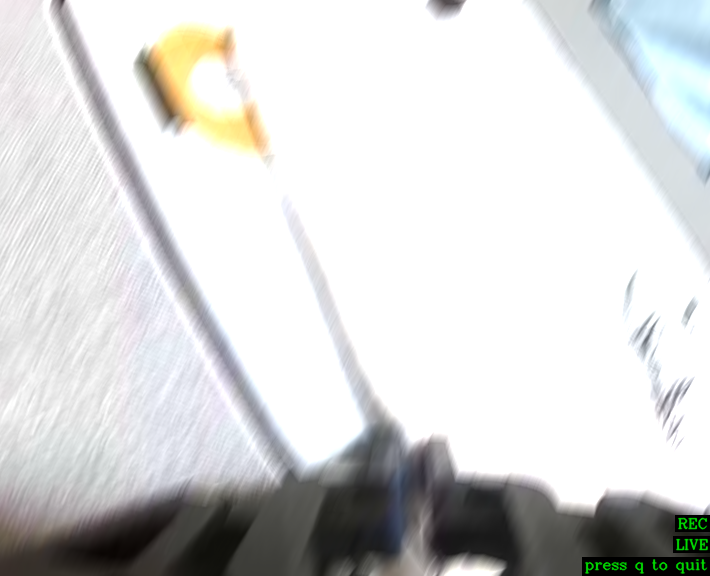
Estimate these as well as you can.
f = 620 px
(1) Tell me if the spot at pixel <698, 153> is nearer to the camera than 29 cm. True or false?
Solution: false
